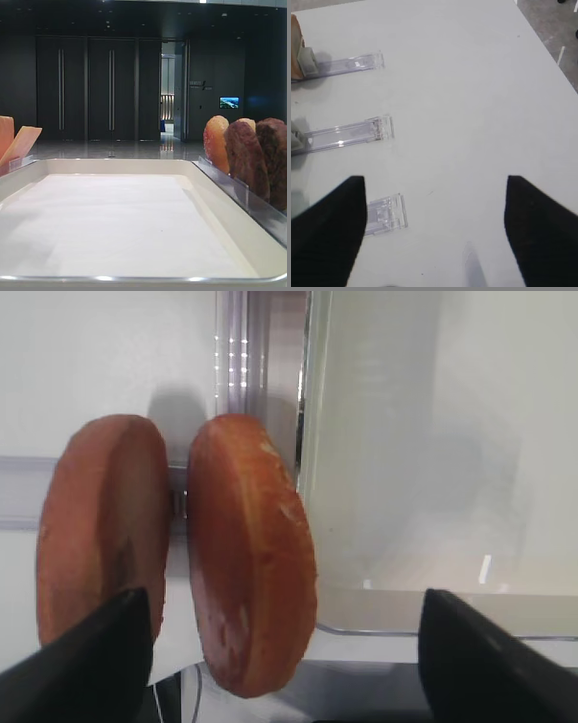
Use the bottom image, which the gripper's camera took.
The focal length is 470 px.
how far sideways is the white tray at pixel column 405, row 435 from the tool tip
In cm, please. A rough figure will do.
Right: 6 cm.
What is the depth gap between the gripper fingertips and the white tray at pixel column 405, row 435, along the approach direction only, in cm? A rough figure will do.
10 cm.
